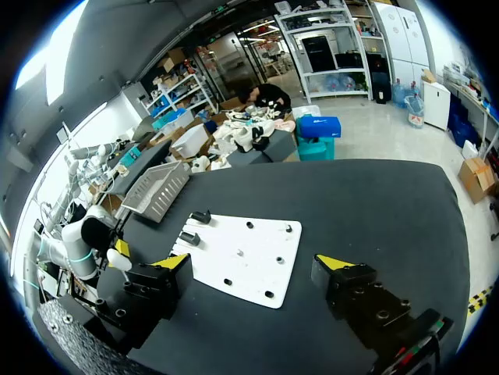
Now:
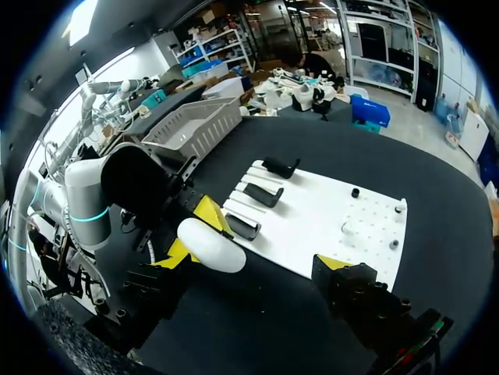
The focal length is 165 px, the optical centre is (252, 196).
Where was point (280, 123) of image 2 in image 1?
[214, 176]
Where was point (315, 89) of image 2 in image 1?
[253, 128]
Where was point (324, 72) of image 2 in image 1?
[271, 103]
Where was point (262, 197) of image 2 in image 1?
[189, 240]
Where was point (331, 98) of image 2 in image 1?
[271, 132]
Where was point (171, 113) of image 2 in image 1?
[140, 177]
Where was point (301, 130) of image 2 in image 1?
[225, 180]
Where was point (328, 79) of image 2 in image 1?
[274, 109]
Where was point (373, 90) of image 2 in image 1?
[331, 101]
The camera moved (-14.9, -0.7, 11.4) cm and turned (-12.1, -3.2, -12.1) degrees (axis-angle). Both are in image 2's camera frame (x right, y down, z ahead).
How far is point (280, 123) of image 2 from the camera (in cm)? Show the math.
Same point in image 1: (214, 176)
Lens distortion: too large to triangulate
Estimated depth ≈ 40.0 cm
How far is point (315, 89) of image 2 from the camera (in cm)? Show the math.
Same point in image 1: (253, 128)
Lens distortion: too large to triangulate
Estimated depth ≈ 59.3 cm
